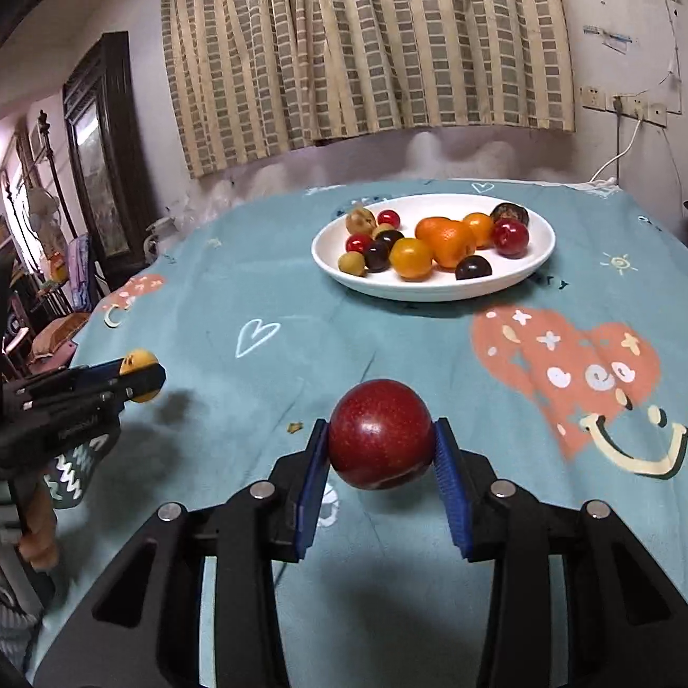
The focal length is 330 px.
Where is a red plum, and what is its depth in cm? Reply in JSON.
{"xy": [379, 433], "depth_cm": 10.2}
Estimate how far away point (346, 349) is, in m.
0.240
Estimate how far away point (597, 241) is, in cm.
31.1
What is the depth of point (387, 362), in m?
0.223
